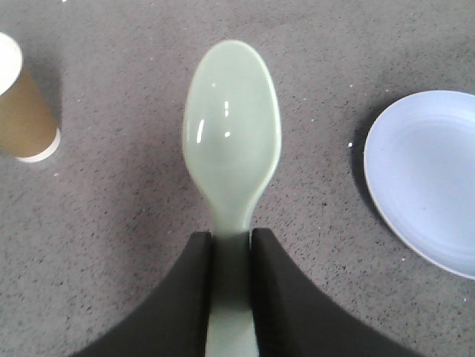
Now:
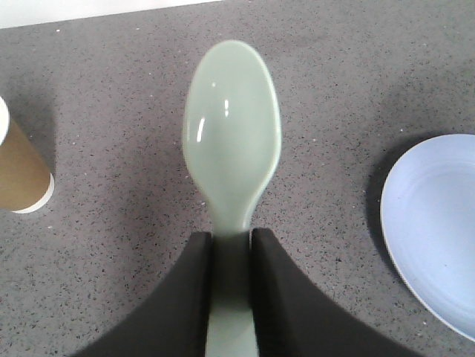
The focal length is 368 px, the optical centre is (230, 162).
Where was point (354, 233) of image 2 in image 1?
[339, 181]
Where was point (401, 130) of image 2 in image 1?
[387, 90]
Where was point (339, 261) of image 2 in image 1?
[325, 205]
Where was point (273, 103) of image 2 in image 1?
moved
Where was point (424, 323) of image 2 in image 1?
[403, 259]
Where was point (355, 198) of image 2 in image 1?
[342, 150]
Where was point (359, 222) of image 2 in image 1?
[345, 171]
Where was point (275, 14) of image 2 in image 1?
out of view
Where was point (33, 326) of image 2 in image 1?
[41, 259]
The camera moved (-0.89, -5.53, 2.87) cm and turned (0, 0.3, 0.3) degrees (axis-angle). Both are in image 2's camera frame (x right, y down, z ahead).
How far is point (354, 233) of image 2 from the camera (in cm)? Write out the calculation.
In image 1: (339, 181)
Lens distortion: small
Without the rotation = (339, 181) rotated by (0, -0.3, -0.3) degrees = (337, 180)
Shift in y = 180 - 233 = -53 px
Pixels from centre = 180 - 162 = 18 px
Depth = (focal length * move down - pixels from centre * move ahead) / shift = (368 * (-5.53) - 18 * 2.87) / (-53) = (-2035.04 - 51.66) / (-53) = -2086.7 / (-53) = 39.4 cm
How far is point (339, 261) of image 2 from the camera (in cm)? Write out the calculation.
In image 1: (325, 205)
Lens distortion: small
Without the rotation = (325, 205) rotated by (0, -0.3, -0.3) degrees = (323, 204)
Shift in y = 204 - 261 = -57 px
Pixels from centre = 204 - 162 = 42 px
Depth = (focal length * move down - pixels from centre * move ahead) / shift = (368 * (-5.53) - 42 * 2.87) / (-57) = (-2035.04 - 120.54) / (-57) = -2155.58 / (-57) = 37.8 cm
